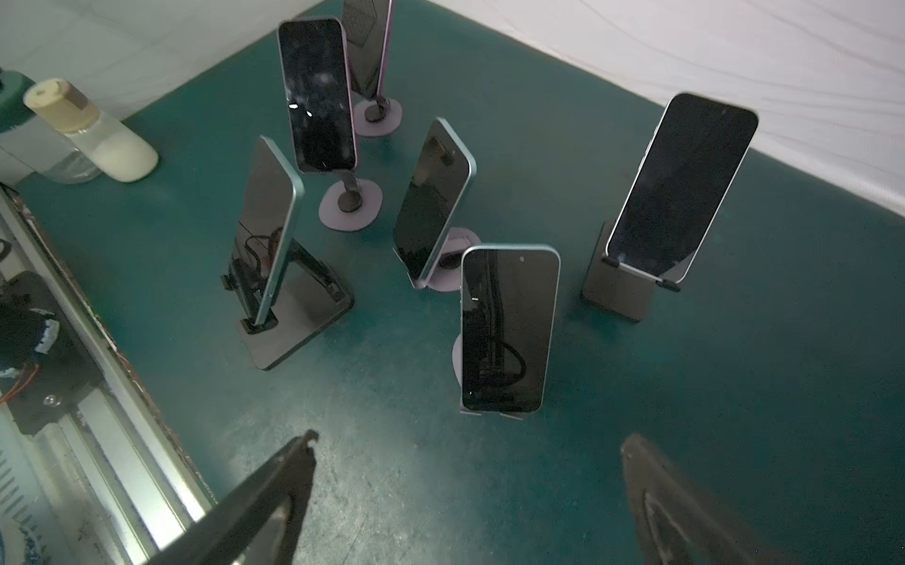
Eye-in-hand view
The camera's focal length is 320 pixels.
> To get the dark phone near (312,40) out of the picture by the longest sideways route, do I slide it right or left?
right
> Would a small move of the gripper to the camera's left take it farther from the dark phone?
no
